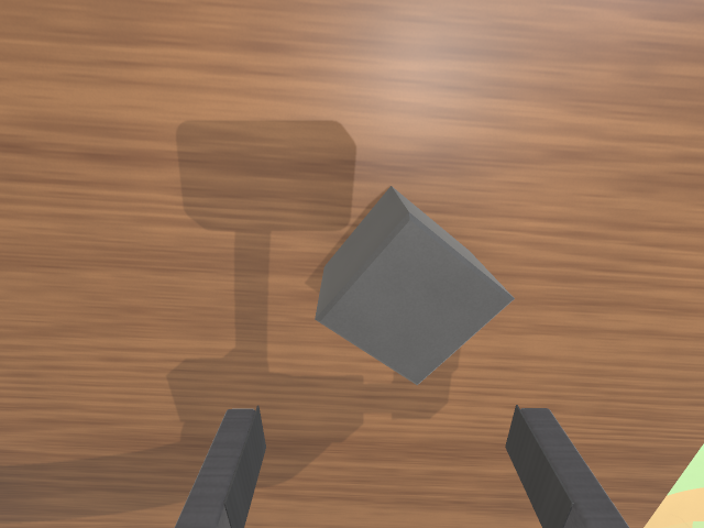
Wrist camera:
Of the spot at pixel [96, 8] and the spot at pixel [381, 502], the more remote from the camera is the spot at pixel [381, 502].
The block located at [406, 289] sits 10.4 centimeters from the camera.
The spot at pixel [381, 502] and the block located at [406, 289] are 19.8 centimeters apart.
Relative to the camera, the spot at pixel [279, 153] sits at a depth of 13.3 centimeters.
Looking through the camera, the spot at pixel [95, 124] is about 12.8 centimeters away.
